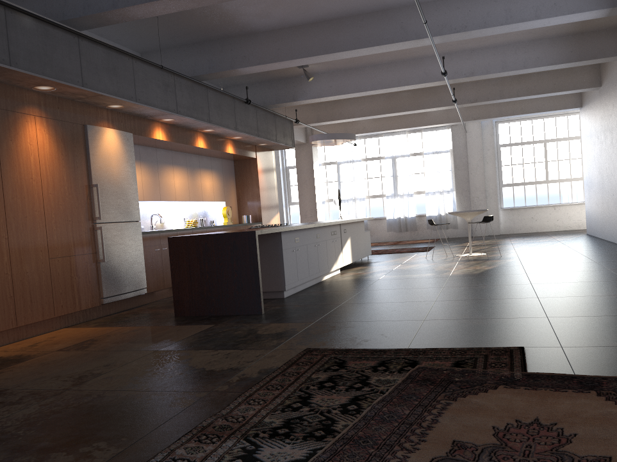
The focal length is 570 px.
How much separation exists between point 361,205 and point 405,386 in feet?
55.1

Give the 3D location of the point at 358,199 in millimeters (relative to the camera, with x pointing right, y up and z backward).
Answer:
(1772, 1098, -20064)

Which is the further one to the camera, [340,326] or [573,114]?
[573,114]

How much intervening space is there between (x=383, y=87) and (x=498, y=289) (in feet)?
18.5

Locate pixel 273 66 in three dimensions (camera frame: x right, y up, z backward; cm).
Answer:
(-54, 258, -899)

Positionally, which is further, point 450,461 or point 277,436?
point 277,436

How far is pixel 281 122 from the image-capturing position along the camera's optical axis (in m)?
12.6

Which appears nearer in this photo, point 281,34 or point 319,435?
point 319,435

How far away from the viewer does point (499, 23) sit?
7.74 metres

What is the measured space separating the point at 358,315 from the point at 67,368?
278cm

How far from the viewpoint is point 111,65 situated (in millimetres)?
7037

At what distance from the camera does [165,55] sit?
368 inches

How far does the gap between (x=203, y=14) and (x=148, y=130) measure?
1869 millimetres

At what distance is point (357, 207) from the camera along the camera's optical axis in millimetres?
20080

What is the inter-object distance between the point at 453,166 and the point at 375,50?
1137 cm

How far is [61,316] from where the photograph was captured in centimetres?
668

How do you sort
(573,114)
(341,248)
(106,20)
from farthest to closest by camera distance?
1. (573,114)
2. (341,248)
3. (106,20)

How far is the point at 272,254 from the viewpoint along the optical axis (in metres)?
7.63

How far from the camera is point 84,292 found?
6.99 m

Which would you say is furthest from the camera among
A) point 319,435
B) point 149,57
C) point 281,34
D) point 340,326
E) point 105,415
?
point 149,57

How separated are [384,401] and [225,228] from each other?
7.96 meters

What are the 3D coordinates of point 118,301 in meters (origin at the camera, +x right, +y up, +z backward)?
(-2.55, -0.94, -7.67)

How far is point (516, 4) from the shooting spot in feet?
25.1
